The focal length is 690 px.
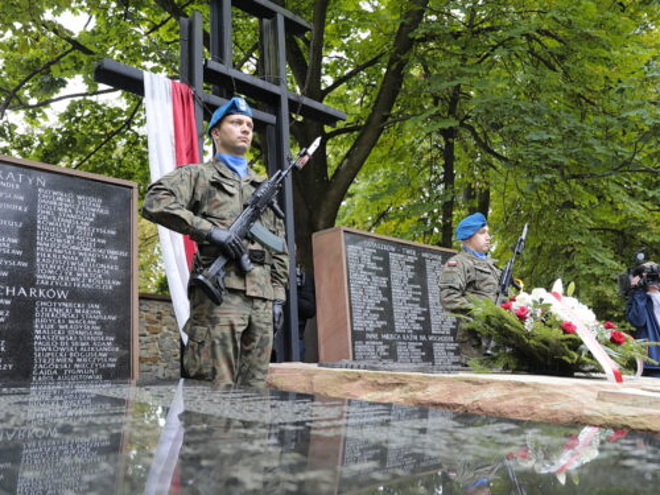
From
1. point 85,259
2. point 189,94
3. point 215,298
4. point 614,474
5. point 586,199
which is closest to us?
point 614,474

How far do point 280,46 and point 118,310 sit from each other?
3.31m

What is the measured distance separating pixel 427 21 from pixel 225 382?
6797mm

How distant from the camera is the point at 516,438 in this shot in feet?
3.92

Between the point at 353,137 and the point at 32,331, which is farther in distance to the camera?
the point at 353,137

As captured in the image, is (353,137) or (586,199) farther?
(353,137)

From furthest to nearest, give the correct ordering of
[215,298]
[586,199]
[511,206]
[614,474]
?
[511,206], [586,199], [215,298], [614,474]

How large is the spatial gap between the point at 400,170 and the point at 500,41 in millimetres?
3329

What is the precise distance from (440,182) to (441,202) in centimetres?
138

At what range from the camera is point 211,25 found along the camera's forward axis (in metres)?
6.20

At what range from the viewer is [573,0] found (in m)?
8.40

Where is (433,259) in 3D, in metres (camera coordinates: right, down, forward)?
(1.24, 0.14, 8.34)

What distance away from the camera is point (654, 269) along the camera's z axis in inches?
254

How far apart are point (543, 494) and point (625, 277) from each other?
6235mm

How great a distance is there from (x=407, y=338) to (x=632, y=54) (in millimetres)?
4567

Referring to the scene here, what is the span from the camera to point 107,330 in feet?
14.1

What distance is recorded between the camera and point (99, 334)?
4.27 meters

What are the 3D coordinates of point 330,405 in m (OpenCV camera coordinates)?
(0.00, 0.43, 1.88)

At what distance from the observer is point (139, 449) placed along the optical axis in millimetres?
1051

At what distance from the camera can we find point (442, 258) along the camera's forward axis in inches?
334

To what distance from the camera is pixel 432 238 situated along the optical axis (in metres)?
12.3

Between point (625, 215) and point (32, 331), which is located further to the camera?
point (625, 215)

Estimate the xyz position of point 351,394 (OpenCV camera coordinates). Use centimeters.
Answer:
(10, 67, 319)
